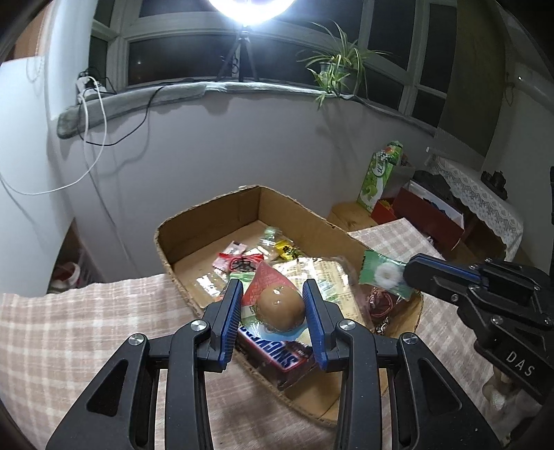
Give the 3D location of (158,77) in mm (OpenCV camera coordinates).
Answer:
(-651, -866, 845)

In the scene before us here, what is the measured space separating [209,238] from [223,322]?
20.4 centimetres

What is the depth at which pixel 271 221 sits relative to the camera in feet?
1.006

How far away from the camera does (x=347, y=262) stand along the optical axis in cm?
22.8

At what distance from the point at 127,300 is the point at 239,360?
161 millimetres

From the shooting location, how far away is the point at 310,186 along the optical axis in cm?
74.9

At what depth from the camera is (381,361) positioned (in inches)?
2.48

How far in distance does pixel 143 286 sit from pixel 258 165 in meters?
0.491

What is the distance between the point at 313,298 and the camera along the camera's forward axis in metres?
0.099

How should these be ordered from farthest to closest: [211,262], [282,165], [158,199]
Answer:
1. [282,165]
2. [158,199]
3. [211,262]

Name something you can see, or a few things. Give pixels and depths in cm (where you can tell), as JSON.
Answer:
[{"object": "green wrapped candy", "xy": [383, 274]}, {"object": "packaged brown egg", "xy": [281, 309], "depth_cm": 10.3}]

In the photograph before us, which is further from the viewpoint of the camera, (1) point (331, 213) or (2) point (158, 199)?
(1) point (331, 213)

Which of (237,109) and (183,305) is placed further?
(237,109)

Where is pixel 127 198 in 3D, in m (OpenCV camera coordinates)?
(-0.421, -0.093, 0.506)

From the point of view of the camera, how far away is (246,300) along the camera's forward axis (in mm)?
116

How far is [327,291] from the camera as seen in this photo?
7.70 inches

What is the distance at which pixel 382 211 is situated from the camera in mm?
758

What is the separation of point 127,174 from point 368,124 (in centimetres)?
80.9
